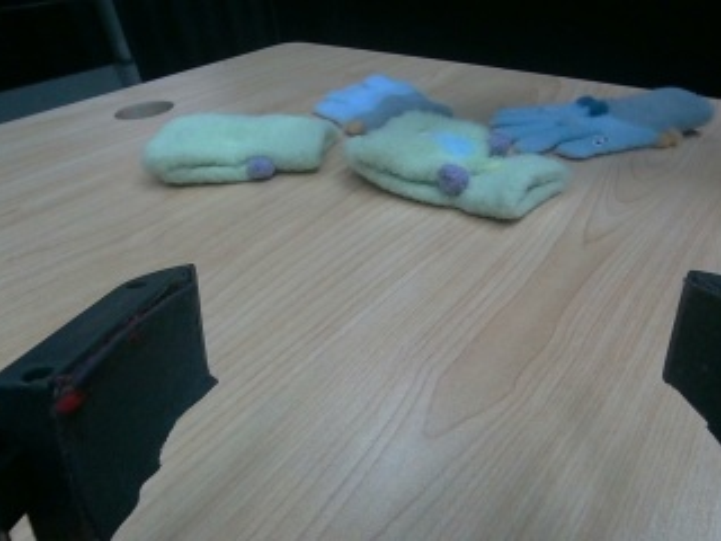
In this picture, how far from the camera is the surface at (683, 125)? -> 11.9 inches.
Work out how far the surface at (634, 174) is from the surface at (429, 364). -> 7.4 inches.
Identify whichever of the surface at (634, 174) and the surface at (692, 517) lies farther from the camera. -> The surface at (634, 174).
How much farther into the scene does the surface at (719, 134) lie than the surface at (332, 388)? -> 5.5 inches.
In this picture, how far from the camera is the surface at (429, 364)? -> 6.8 inches.
